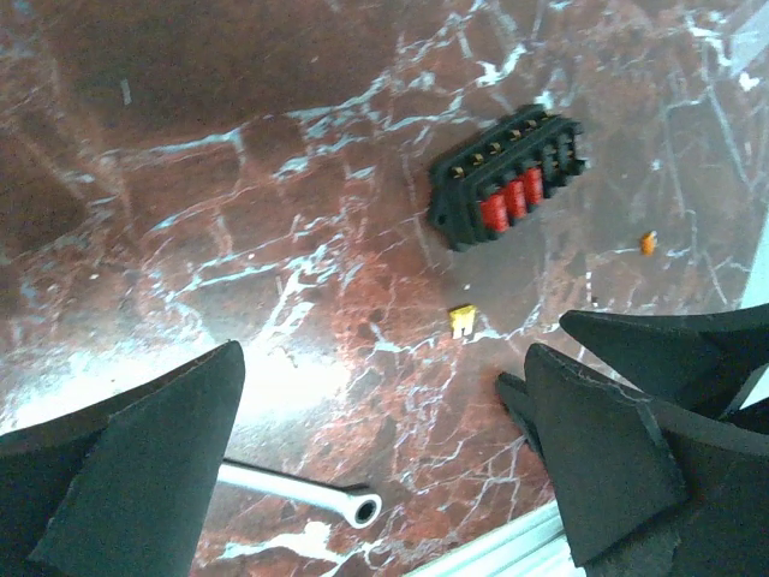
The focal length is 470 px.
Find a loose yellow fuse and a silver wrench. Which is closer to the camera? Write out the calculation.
Loose yellow fuse: pixel (462, 317), depth ~ 29.0 cm
Silver wrench: pixel (300, 491), depth ~ 24.4 cm
Depths: 24.4 < 29.0
Closer to the camera: silver wrench
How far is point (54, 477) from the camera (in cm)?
6.6
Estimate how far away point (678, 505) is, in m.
0.07
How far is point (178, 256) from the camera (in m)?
0.18
